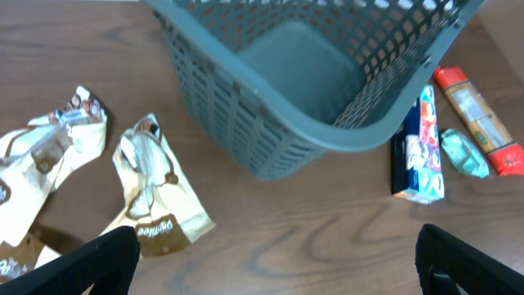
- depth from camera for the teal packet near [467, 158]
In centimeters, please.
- Depth: 55.6 centimeters.
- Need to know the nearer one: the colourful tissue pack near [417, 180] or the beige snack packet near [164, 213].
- The beige snack packet is closer to the camera.
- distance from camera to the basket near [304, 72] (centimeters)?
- Approximately 56.0 centimeters.
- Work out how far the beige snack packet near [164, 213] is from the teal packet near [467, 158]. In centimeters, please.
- I get 60.4 centimeters.
